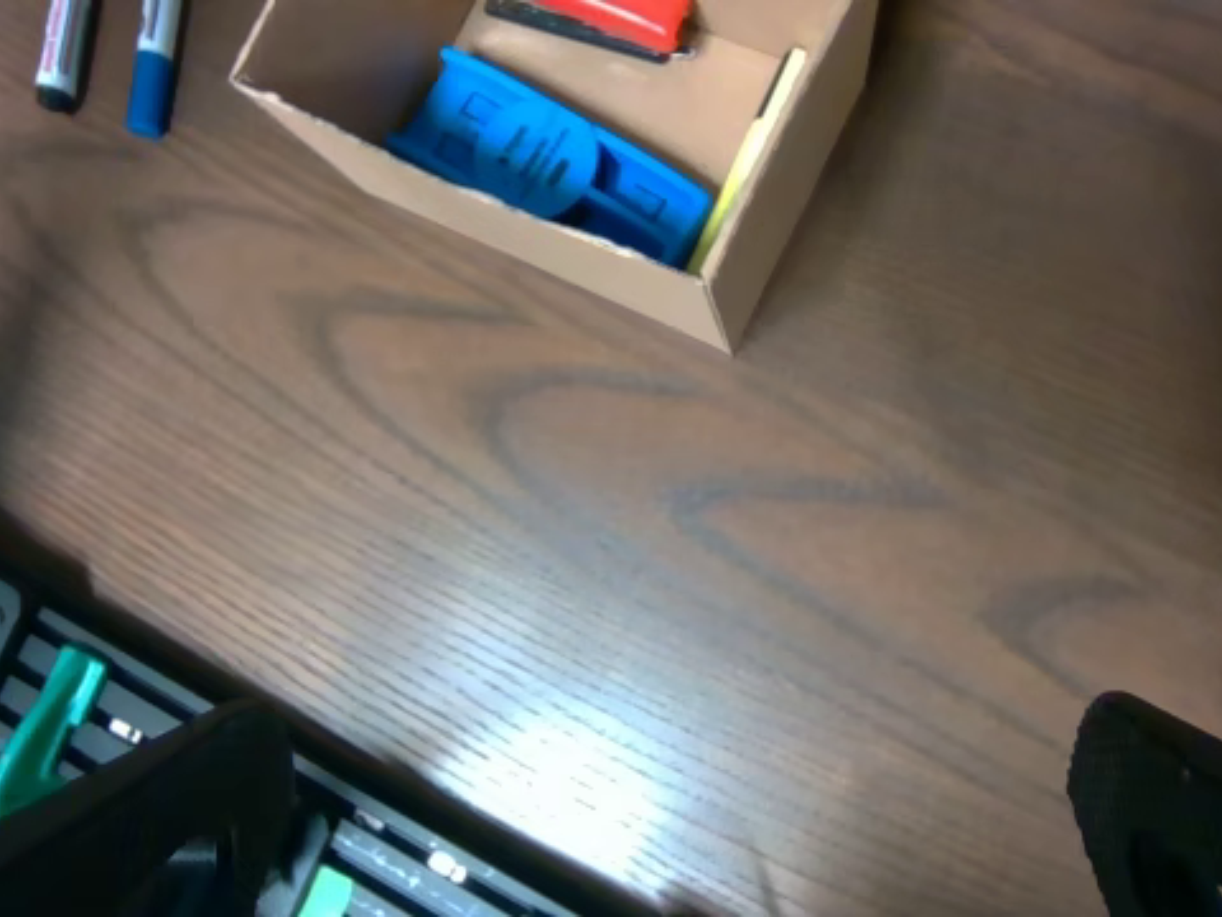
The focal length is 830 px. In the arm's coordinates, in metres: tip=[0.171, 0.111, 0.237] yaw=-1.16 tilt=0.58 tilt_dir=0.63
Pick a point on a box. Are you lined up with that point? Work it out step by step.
Box: at (339, 54)
Going straight down, the gripper lands at: (763, 622)
Gap right in the picture ≈ -0.166 m
Gap up in the picture ≈ 0.226 m
Picture right, in the arm's axes = (cos(yaw), sin(yaw)) = (cos(-1.16), sin(-1.16)) = (0.399, -0.917)
Picture up, in the arm's axes = (-sin(yaw), cos(yaw)) = (0.917, 0.399)
Move = gap right · picture right + gap up · picture up = -0.166 · (0.399, -0.917) + 0.226 · (0.917, 0.399) = (0.141, 0.242) m
Goal = tip + move = (0.171, 0.111) + (0.141, 0.242) = (0.312, 0.353) m
Length of the move = √(0.141² + 0.242²) = 0.280 m
Lined up (within 0.02 m)? 0.280 ≥ 0.02, so no
